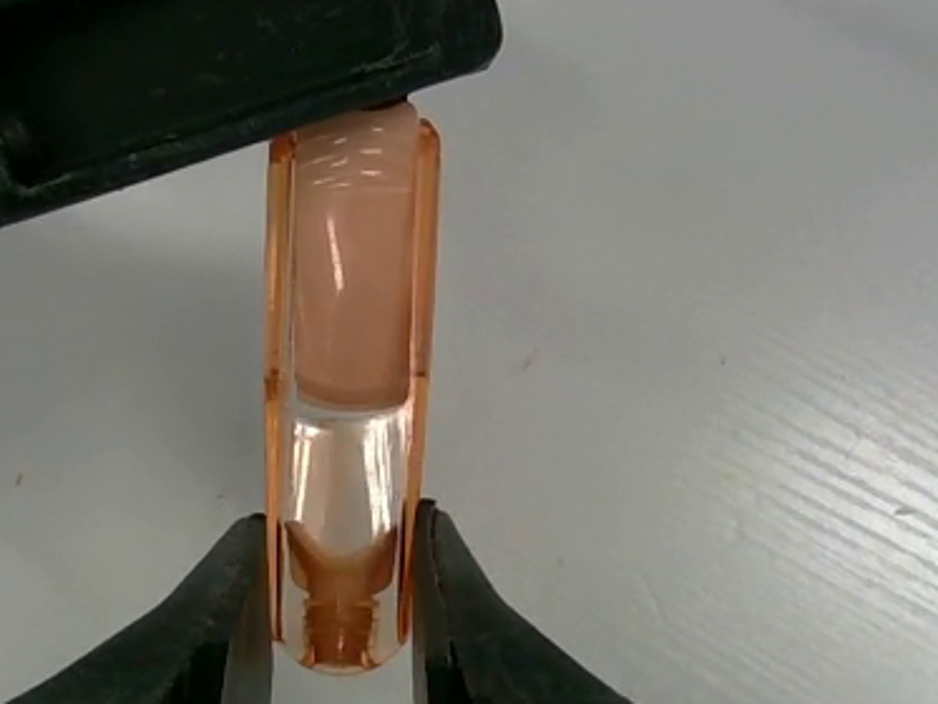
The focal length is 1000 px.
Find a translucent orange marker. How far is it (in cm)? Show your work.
Position in the image: (355, 177)
Opposite edges: (265, 384), (426, 389)
Size in the image = sqrt((426 - 265)^2 + (389 - 384)^2) = 161 px
Actual size ≈ 2.4 cm
Depth = focal length * actual size / size in the image = 1000 * 2.4 / 161 = 14.9 cm
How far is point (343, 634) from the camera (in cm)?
14.4
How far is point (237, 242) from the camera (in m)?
0.27
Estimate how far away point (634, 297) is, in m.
0.24
